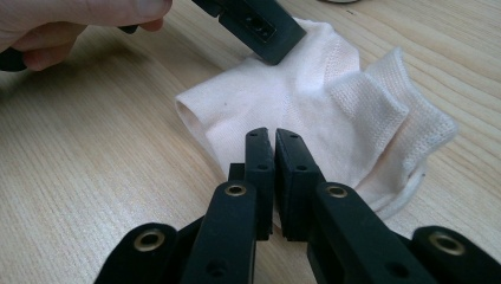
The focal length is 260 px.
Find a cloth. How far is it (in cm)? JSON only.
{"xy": [371, 127], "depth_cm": 8.4}
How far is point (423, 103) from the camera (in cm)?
7.7
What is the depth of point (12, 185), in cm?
11.8
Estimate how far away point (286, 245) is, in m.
0.10
